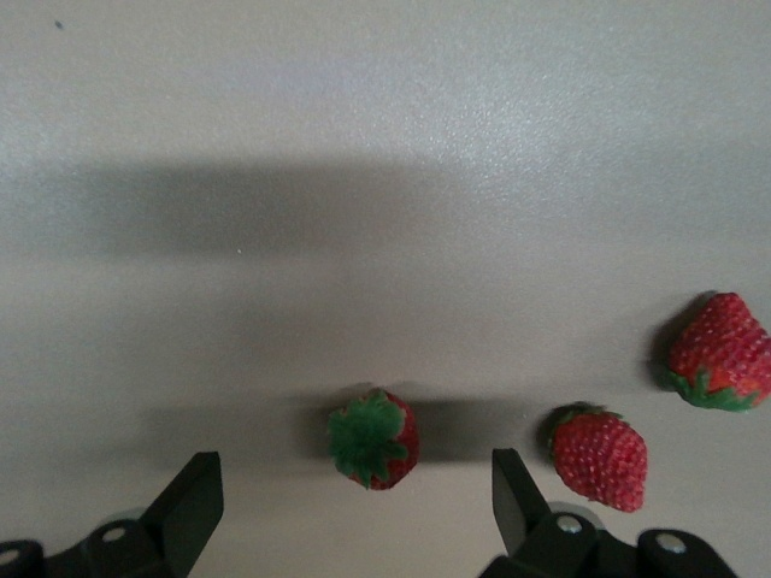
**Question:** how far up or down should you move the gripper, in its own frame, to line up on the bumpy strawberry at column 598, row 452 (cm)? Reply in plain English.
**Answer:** 0.7cm up in the tool frame.

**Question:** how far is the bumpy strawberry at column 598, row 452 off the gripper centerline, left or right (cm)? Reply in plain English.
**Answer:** Just about 8.1cm to the right.

